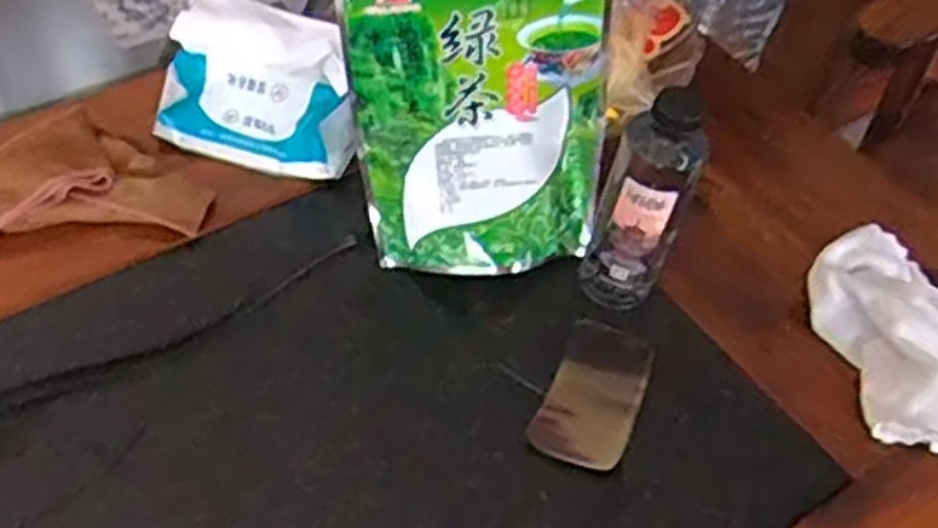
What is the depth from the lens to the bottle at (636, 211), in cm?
63.7
